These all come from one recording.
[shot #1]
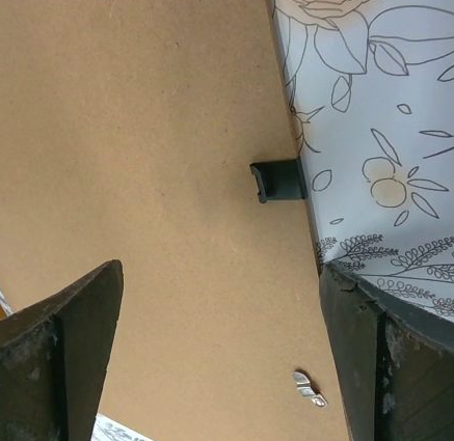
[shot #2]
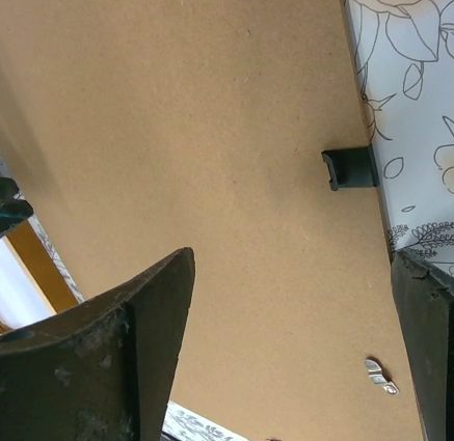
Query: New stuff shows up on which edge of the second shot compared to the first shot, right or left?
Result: left
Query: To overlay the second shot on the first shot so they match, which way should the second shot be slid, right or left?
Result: left
